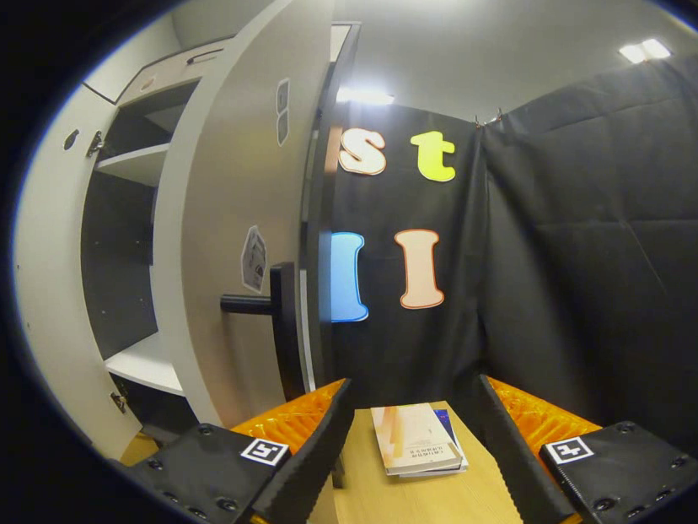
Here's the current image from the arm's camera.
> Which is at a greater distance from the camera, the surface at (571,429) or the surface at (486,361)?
The surface at (486,361)
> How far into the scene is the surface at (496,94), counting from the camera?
About 1057 mm
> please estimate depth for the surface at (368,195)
About 964 mm
